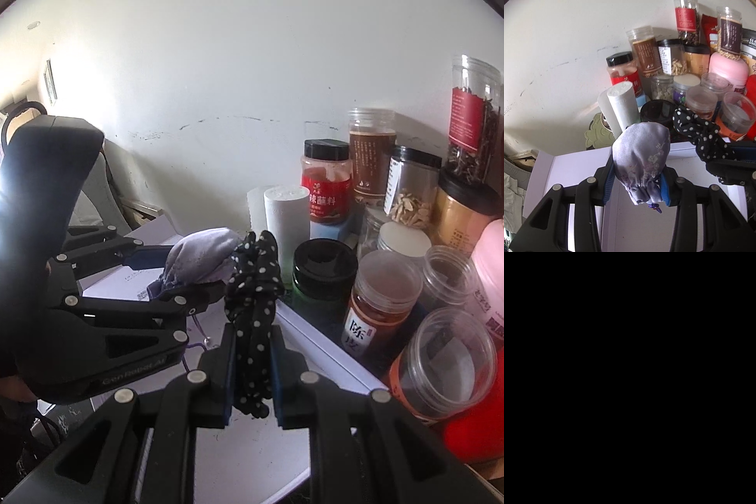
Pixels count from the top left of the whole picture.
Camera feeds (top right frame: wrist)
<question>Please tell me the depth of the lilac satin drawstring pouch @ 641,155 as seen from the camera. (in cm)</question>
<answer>9</answer>
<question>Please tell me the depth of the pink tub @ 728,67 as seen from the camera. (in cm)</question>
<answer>19</answer>
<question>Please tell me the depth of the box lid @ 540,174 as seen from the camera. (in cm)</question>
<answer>29</answer>
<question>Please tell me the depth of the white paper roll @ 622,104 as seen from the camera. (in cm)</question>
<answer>24</answer>
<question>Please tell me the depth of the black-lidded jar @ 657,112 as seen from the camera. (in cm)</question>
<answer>26</answer>
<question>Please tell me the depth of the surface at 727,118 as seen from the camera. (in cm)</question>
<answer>19</answer>
